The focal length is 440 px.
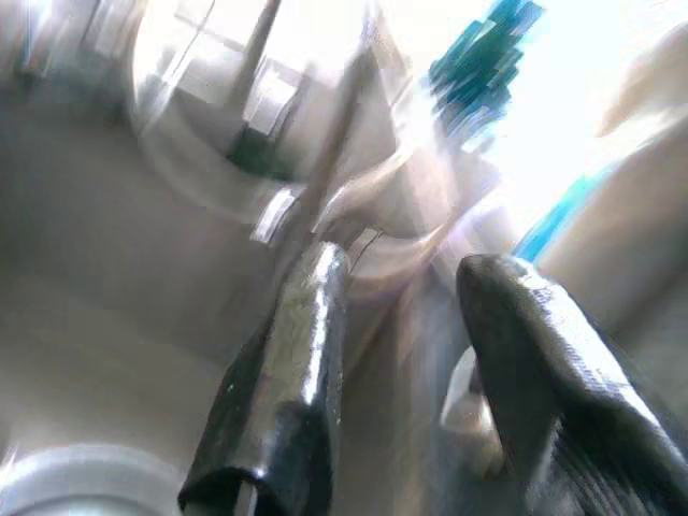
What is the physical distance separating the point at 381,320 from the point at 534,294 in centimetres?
27.4

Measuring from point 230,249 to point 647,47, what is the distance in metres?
0.339

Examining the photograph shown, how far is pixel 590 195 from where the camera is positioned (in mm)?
256

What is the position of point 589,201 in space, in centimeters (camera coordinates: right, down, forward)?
(14.7, -3.0, 25.7)

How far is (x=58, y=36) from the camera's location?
15.43 inches

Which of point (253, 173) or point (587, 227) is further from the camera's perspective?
point (253, 173)

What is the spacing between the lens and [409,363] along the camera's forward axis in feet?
0.907

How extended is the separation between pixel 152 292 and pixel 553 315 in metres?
0.425

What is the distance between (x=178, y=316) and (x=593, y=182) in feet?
1.232

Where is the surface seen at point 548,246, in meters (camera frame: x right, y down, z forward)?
(0.134, -0.004, 0.281)

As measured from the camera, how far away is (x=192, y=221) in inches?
15.51

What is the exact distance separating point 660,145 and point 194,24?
0.369 meters

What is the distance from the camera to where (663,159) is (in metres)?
0.239

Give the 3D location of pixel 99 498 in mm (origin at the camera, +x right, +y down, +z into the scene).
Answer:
(-192, 194, 338)

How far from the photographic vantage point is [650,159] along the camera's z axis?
24.1cm

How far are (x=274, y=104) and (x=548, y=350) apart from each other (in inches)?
14.39

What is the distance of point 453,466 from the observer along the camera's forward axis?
210mm

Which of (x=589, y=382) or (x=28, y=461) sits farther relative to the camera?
(x=28, y=461)

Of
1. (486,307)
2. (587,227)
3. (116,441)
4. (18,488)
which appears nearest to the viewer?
(486,307)

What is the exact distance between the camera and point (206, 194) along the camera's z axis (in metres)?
0.383

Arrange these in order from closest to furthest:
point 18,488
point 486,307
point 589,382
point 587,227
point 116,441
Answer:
1. point 589,382
2. point 486,307
3. point 587,227
4. point 18,488
5. point 116,441

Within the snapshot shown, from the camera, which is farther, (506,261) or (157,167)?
(157,167)

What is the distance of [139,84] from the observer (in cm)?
36.7
